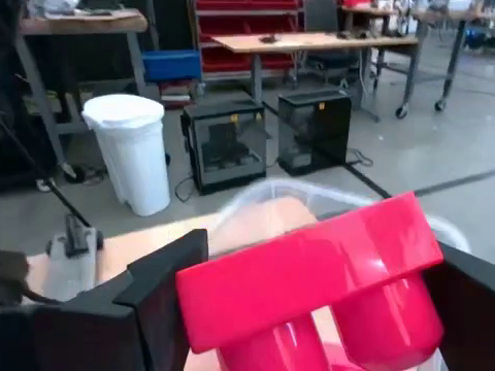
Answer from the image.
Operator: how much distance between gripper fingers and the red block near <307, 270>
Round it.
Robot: Distance from the fingertips to the red block near <307, 270>: 3 cm.
